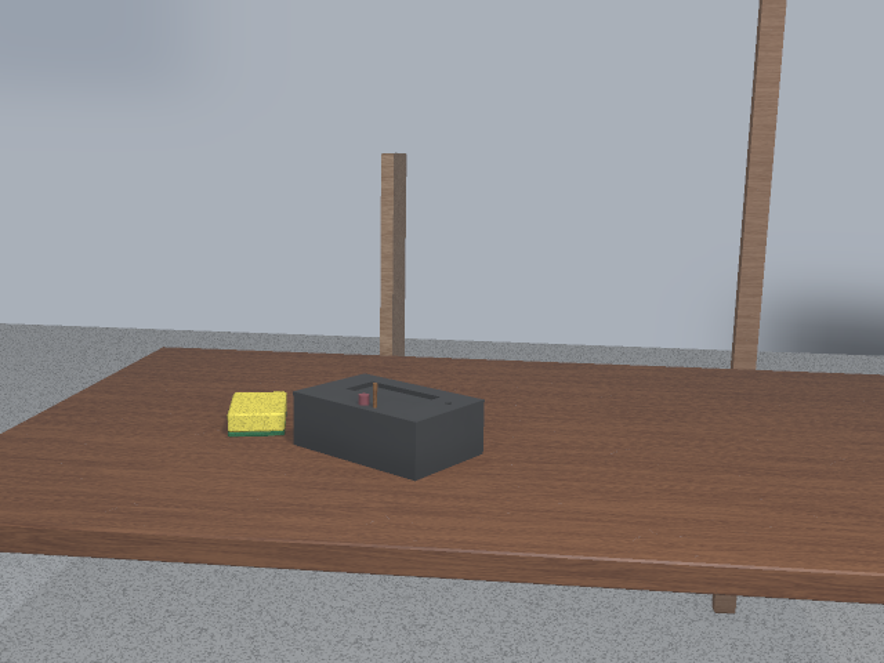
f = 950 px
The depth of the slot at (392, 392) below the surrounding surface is 6 mm.
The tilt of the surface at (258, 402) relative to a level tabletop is 0 deg.
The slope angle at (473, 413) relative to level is 90 deg.
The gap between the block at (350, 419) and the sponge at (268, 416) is 37 mm.
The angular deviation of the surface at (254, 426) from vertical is 1 deg.
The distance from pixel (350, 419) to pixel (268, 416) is 148 mm.
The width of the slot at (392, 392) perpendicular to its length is 49 mm.
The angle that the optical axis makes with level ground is 11 deg.
